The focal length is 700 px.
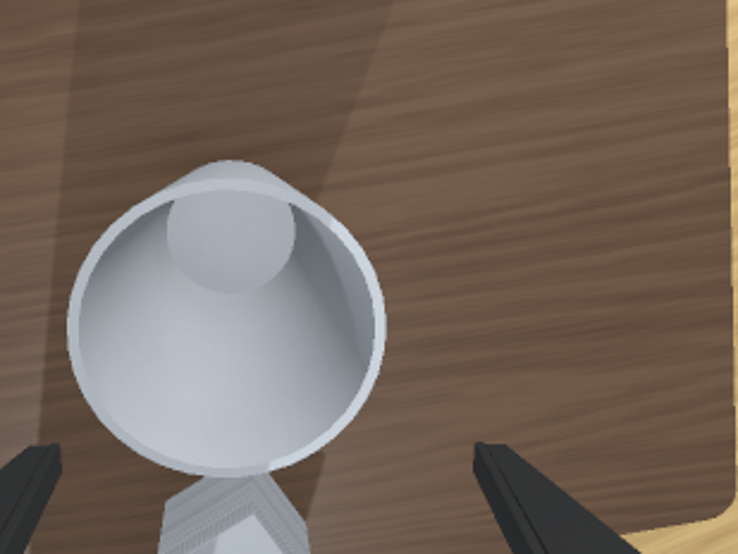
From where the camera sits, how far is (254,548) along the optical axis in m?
0.291

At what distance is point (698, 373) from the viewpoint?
0.359 m

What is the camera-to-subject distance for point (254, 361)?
252mm

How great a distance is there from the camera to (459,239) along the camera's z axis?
12.47 inches

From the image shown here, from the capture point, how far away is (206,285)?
0.298 m

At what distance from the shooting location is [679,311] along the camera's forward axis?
34.7cm

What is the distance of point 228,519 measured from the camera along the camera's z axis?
0.292 meters

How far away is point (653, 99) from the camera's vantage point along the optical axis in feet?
1.026

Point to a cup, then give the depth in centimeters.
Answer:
(225, 323), 27.7 centimeters
